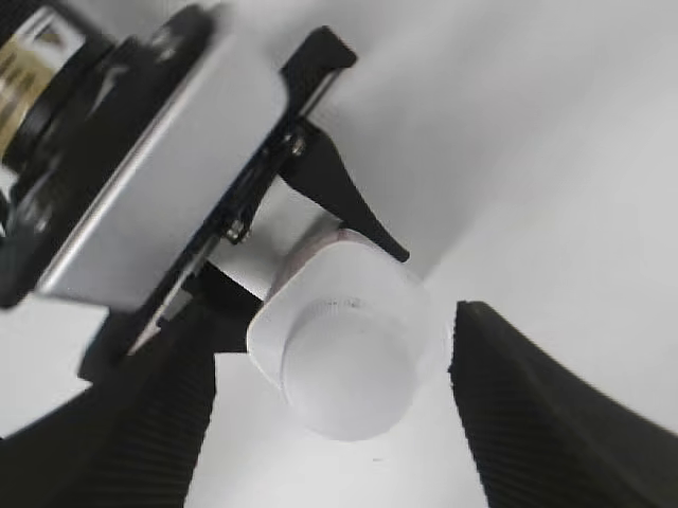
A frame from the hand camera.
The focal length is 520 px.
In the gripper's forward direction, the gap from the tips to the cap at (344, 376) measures 1 cm.
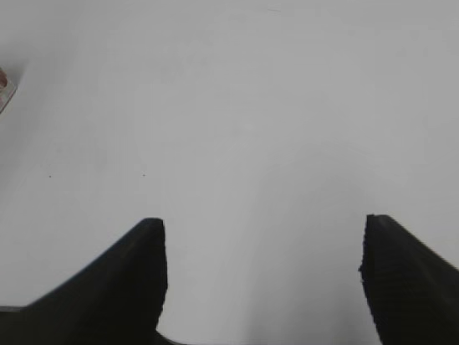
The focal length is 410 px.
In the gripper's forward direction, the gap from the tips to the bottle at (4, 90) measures 35 cm.
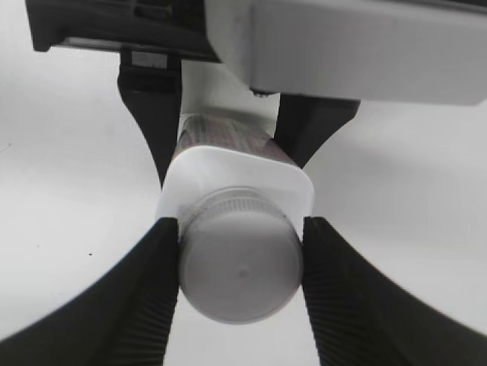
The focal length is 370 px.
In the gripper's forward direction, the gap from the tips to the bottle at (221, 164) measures 2 cm.
